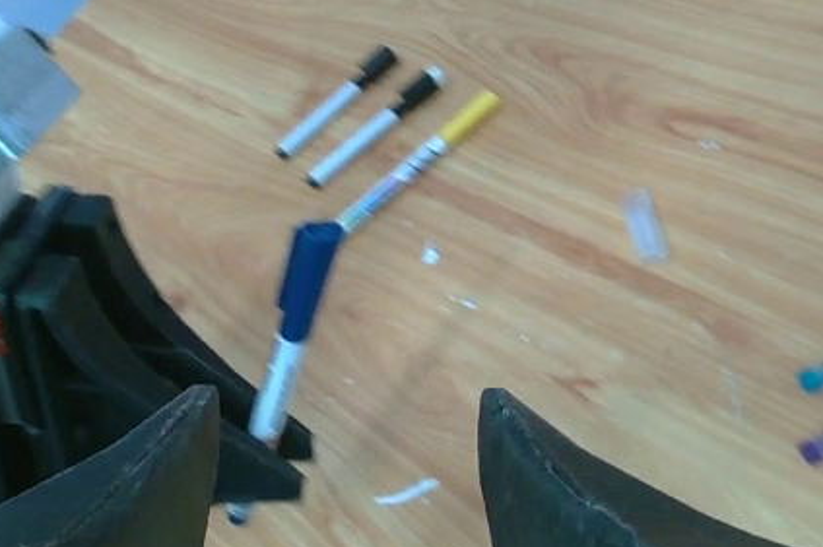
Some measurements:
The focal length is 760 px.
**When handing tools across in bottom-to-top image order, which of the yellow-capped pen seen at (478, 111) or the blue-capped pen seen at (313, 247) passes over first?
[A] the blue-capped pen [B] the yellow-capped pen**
A

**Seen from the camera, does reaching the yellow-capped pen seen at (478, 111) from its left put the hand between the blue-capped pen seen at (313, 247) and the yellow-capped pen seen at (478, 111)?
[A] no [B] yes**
B

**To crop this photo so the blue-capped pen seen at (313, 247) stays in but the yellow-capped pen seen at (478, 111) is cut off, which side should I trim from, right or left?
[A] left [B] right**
B

